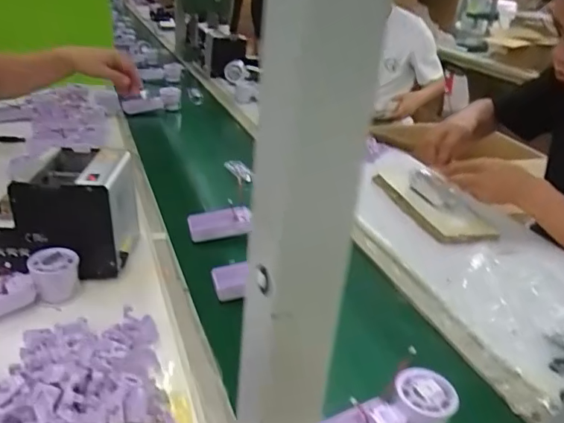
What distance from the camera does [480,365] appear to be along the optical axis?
0.604 meters

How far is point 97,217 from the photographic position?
2.097ft

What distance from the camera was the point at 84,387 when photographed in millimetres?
477

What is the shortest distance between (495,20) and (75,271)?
252.5cm

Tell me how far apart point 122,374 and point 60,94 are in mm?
1117

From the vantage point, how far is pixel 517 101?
110.7 cm

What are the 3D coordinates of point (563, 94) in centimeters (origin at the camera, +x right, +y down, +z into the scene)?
(59.6, -24.7, 108.5)

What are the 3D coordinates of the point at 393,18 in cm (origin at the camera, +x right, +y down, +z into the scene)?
(34.7, -60.0, 157.0)

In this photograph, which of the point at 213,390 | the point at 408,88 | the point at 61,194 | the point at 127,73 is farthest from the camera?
the point at 408,88

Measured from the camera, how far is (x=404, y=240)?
3.109ft

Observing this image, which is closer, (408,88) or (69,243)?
(69,243)

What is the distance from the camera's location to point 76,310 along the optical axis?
0.614 metres

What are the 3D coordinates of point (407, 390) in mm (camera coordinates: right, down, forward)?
(125, 179, 505)

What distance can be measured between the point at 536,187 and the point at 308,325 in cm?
62.1

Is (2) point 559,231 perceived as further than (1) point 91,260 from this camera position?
Yes

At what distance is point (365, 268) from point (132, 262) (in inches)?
13.20

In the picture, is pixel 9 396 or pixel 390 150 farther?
pixel 390 150

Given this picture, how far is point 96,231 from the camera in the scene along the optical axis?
64.5cm

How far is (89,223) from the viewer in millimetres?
640

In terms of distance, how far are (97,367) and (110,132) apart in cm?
81.7

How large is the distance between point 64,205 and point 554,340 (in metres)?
0.643

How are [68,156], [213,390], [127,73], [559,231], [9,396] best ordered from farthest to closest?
1. [127,73]
2. [559,231]
3. [68,156]
4. [213,390]
5. [9,396]

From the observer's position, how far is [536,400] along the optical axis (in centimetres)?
55.6
